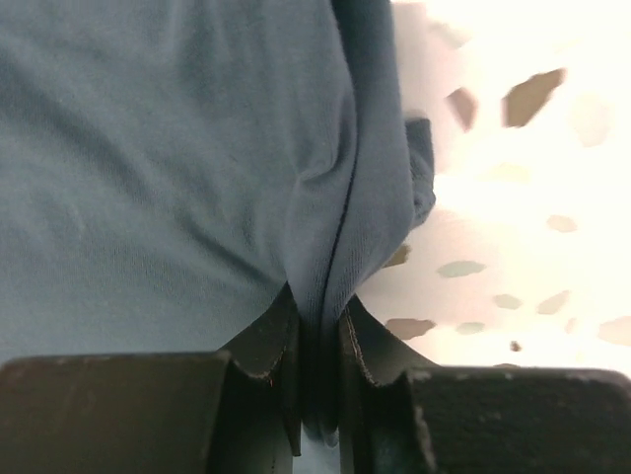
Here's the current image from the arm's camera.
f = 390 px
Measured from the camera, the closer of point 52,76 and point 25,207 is point 52,76.
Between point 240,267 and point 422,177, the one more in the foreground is point 422,177.
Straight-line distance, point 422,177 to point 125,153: 10.5 cm.
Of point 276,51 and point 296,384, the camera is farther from point 276,51.
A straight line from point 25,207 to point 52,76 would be 5.6 cm long.
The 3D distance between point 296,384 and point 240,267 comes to 7.2 cm.
